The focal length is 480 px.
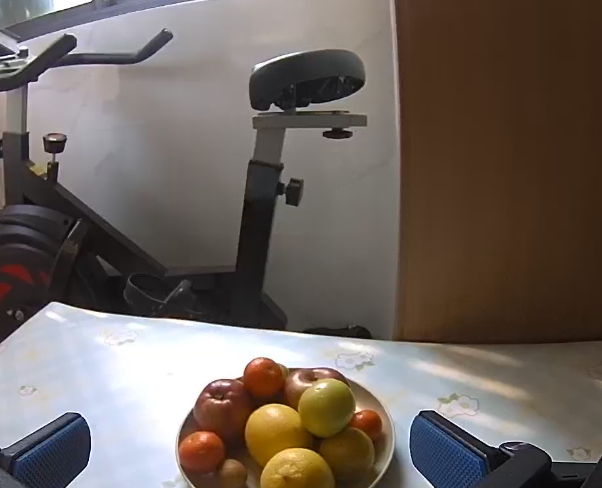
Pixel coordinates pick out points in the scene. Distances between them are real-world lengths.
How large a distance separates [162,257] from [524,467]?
4.351ft

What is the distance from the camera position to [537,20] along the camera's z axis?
441 millimetres

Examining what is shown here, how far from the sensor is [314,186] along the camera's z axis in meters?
1.202

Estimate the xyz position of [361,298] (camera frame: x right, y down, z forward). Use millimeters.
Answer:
(161, 142, 1291)

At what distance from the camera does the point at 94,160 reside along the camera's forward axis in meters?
1.264

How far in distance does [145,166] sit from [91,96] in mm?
247

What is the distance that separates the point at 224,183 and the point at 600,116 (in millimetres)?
933

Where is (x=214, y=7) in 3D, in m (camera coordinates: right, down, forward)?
(-0.189, -0.567, 1.058)

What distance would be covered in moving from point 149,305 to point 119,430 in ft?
1.215

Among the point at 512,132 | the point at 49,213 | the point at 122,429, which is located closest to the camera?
the point at 122,429

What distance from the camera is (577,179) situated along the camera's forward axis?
1.646ft

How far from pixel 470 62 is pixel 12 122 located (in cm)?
93.9

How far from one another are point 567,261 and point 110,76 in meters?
1.122

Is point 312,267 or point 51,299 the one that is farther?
point 312,267

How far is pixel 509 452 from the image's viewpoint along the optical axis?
0.087m

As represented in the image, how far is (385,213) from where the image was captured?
1200 mm

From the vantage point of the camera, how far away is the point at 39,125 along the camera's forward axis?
48.93 inches

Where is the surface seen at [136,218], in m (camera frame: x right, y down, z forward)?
(-0.452, -0.077, 1.308)

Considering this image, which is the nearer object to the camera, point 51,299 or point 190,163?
point 51,299

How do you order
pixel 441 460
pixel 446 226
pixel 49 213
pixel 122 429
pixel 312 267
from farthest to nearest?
pixel 312 267 > pixel 49 213 > pixel 446 226 > pixel 122 429 > pixel 441 460

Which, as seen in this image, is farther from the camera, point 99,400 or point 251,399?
point 99,400

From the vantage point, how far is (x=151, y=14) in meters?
1.081

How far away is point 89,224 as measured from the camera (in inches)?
39.63
